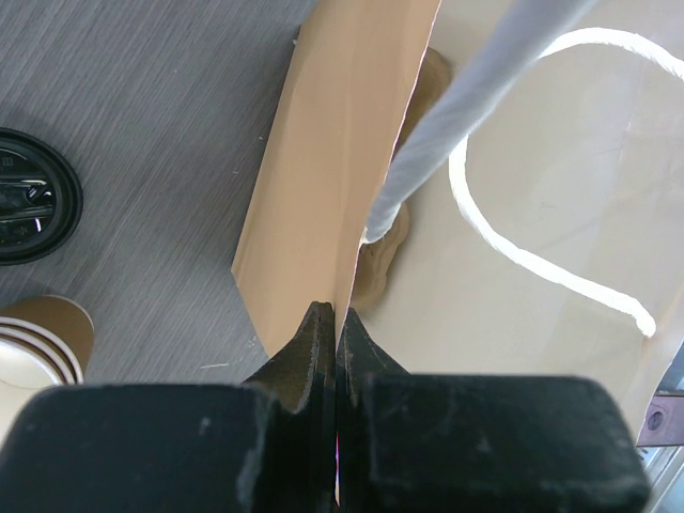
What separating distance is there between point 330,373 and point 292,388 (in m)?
0.018

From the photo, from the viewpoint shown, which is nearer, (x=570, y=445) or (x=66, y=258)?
(x=570, y=445)

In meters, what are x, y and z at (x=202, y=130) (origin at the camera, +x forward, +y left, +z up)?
(0.327, 0.110, 0.100)

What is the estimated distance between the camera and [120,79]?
0.303 metres

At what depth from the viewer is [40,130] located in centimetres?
29.4

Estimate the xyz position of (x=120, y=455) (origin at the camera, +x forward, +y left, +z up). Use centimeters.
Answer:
(3.1, 1.7, -1.5)

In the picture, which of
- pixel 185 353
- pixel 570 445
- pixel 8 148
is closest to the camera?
pixel 570 445

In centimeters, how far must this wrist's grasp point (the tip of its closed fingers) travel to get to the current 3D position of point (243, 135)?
23.5

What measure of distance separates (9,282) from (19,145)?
0.109 meters

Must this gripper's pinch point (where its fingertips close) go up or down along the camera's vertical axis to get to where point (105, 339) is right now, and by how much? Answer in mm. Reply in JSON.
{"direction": "down", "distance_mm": 47}

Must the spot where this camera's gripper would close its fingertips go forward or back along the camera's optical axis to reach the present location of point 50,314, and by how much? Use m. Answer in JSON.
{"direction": "forward", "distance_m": 0.122}

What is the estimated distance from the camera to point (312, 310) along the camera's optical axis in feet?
0.438

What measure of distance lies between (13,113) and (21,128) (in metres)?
0.010

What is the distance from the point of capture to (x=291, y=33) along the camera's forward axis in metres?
0.333

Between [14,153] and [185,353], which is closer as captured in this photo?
[14,153]

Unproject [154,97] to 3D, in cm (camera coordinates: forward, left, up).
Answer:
(31.2, 14.2, 12.1)

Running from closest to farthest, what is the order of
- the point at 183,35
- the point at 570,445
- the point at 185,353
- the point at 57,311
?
the point at 570,445 < the point at 57,311 < the point at 183,35 < the point at 185,353

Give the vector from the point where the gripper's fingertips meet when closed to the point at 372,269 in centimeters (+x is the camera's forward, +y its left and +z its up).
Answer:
(19.8, -2.8, 0.9)

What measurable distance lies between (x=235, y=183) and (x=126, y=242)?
0.097 meters

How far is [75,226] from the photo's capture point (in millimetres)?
291

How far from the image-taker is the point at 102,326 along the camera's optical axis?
1.095 feet

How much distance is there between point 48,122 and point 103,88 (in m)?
0.045

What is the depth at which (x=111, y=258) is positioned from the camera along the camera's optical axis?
32.6cm

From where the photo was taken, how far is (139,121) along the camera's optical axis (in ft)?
1.026

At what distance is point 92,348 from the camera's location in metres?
0.336
